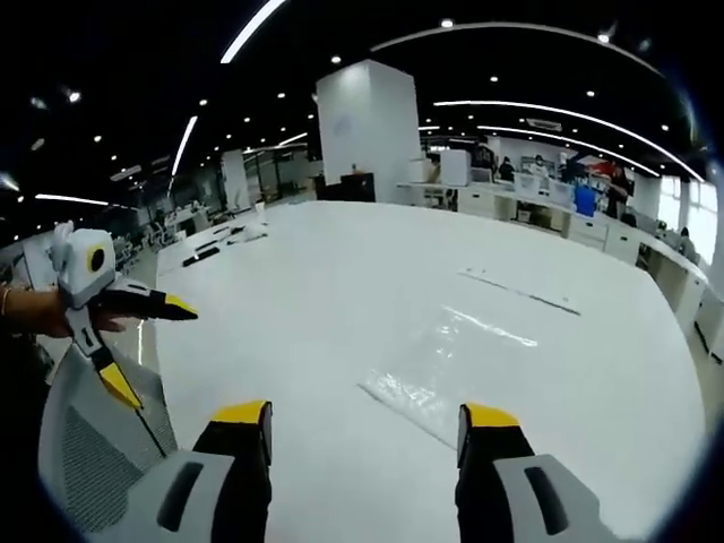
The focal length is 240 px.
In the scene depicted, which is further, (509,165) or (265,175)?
(265,175)

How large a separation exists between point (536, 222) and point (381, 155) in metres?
3.043

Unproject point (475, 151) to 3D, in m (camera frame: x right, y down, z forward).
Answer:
(1.801, -2.203, 3.052)

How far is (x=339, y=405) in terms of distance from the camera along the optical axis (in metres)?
0.243

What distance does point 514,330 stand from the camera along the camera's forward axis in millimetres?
317

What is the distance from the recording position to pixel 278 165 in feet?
15.621

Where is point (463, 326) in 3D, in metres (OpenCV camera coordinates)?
(0.155, 0.059, 0.345)

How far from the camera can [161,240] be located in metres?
3.366

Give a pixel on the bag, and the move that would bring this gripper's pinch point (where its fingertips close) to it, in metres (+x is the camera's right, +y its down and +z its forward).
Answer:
[453, 360], offset (0.106, 0.038, 0.159)

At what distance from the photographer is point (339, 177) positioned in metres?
2.669

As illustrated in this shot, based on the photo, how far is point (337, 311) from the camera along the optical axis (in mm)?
408

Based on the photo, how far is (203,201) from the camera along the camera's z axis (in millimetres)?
4228

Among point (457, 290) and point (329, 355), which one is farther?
point (457, 290)

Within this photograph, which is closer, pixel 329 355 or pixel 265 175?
pixel 329 355

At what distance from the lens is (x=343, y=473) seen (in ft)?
0.561

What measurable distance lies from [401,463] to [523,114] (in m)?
6.229

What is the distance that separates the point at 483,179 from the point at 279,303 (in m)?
3.331

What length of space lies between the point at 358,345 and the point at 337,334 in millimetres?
42
